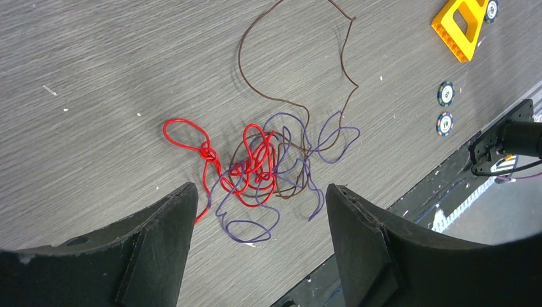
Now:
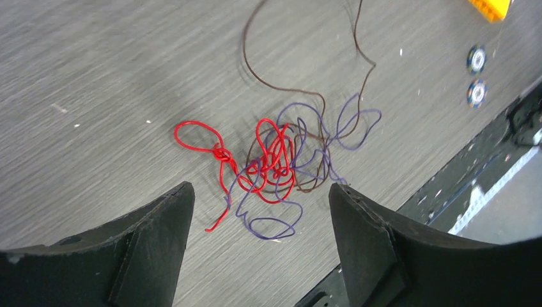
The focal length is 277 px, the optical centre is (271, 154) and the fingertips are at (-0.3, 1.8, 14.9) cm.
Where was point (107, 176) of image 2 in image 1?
[90, 164]
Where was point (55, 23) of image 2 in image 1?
[59, 8]
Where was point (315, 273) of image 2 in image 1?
[285, 281]
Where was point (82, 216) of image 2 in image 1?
[58, 202]
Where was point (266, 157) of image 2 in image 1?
[250, 160]
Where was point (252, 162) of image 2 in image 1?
[235, 164]
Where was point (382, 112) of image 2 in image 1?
[360, 131]
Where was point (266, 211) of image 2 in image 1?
[244, 214]
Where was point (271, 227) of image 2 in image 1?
[248, 231]
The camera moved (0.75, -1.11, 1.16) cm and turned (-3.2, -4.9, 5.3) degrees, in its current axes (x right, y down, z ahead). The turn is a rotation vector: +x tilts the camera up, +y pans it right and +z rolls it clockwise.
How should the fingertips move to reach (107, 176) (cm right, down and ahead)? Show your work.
In image 1: (90, 164)
Lens distortion: small
Without the rotation = (90, 164) rotated by (3.2, 4.9, -5.3) degrees = (123, 163)
Parallax in x = 123 − 107 = 16 px
Pixels from centre = 123 − 271 = -148 px
Depth = (focal length × move right − pixels from centre × move ahead) ÷ parallax = (277 × 0.75 − (-148) × 1.16) ÷ 16 = (207.75 − (-171.68)) ÷ 16 = 379.43 ÷ 16 = 23.7 cm
Right of the camera ≈ -14.1 cm
Down from the camera ≈ 2.0 cm
From the fingertips = (right, down, depth) − fingertips = (-14.1, 2.0, 23.7) − (-0.3, 1.8, 14.9) = (-13.8, 0.2, 8.8) cm
Is that point where the fingertips would close? no
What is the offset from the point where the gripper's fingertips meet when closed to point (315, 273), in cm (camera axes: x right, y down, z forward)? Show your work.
In image 1: (285, 281)
Lens distortion: small
Without the rotation = (285, 281) rotated by (3.2, 4.9, -5.3) degrees = (319, 261)
Parallax in y = 261 − 273 = -12 px
Pixels from centre = 261 − 154 = 107 px
Depth = (focal length × move down − pixels from centre × move ahead) ÷ parallax = (277 × (-1.11) − 107 × 1.16) ÷ (-12) = (-307.47 − 124.12) ÷ (-12) = -431.59 ÷ (-12) = 36.0 cm
Right of the camera = (x − centre x) × depth ÷ focal length = (315 − 271) × 36.0 ÷ 277 = 5.7 cm
Down from the camera = (y − centre y) × depth ÷ focal length = (273 − 154) × 36.0 ÷ 277 = 15.5 cm
From the fingertips = (right, down, depth) − fingertips = (5.7, 15.5, 36.0) − (-0.3, 1.8, 14.9) = (6.0, 13.7, 21.1) cm
Is that point where the fingertips would close? no
